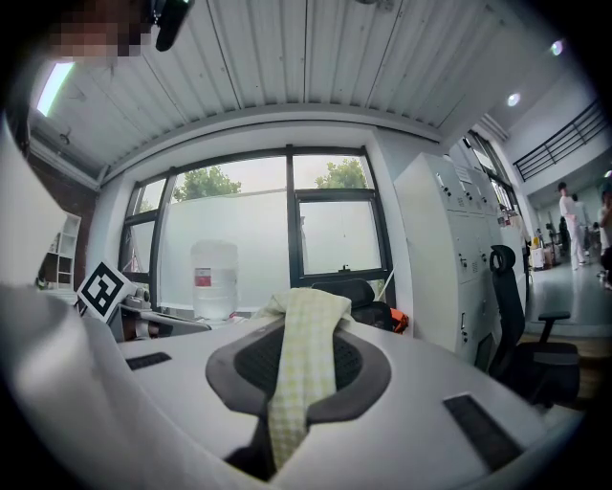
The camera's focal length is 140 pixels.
If you stretched a string from the spot at (388,311) straight to the spot at (229,228), how long would it be? Answer in centimeters. Number only. -> 155
Which is at less depth: the spot at (269,194) or the spot at (388,311)? -> spot at (388,311)
Please verify whether the lens is less than 270 cm from the spot at (252,272). (Y/N) -> Y
i need the depth for the spot at (235,168)
Answer in centimeters. Number only. -> 159
Distance of the spot at (307,271) from the lens? Answer in centimeters. Number only. -> 133
Calculate the distance from the spot at (269,194) to the spot at (252,272). Answer in centimeters. Number only. -> 83
Find the depth of the spot at (286,228). Answer in centimeters. Number only. -> 142
The spot at (307,271) from the spot at (235,168), distance? Answer in centimeters. Number only. -> 151
